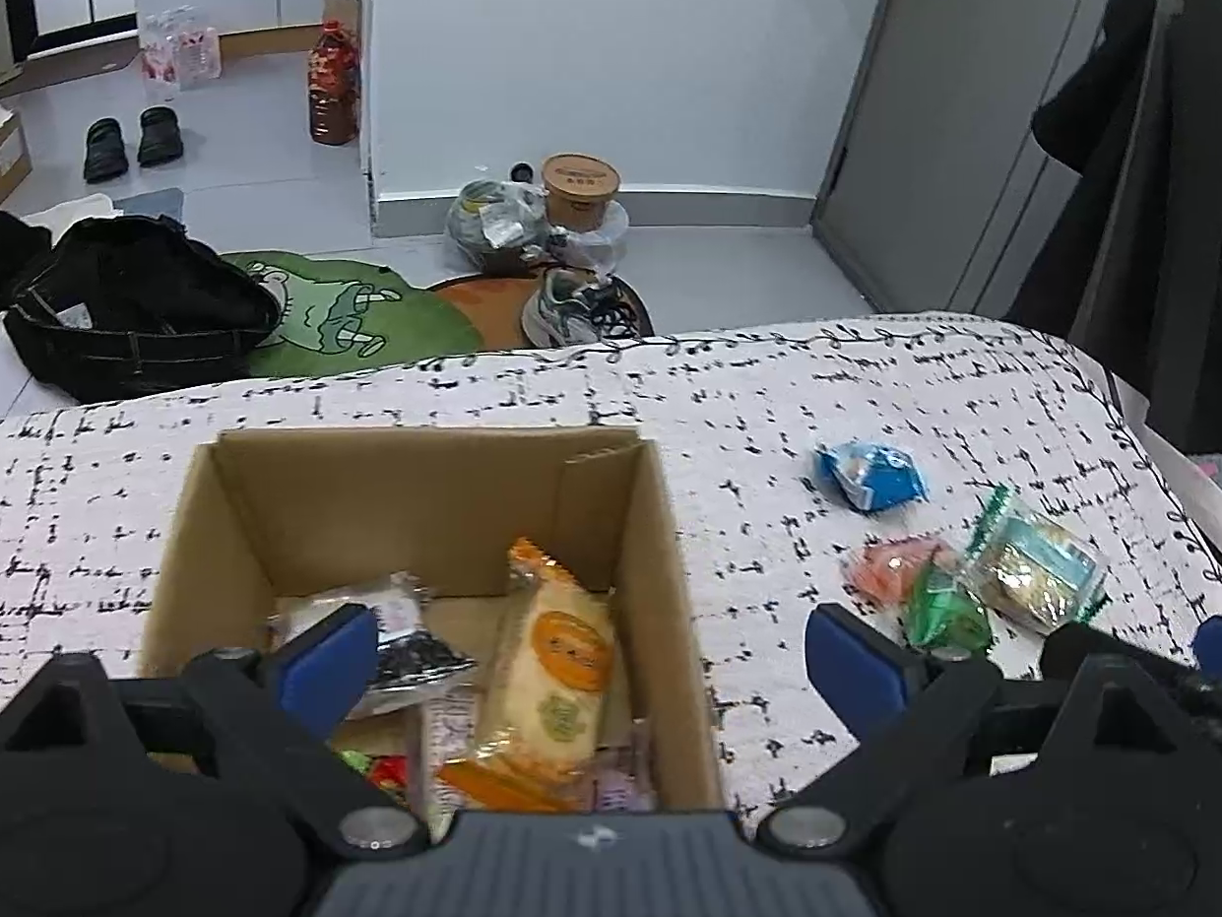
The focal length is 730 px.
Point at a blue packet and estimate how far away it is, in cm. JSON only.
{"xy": [869, 473], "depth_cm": 34.8}
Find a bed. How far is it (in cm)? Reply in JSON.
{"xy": [749, 392], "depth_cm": 41.2}
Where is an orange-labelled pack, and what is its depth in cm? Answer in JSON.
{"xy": [557, 683], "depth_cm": 23.0}
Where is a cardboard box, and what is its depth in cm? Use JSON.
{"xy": [424, 471], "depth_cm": 25.0}
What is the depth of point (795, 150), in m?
1.43
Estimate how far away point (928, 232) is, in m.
1.22
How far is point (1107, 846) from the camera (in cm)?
4.7
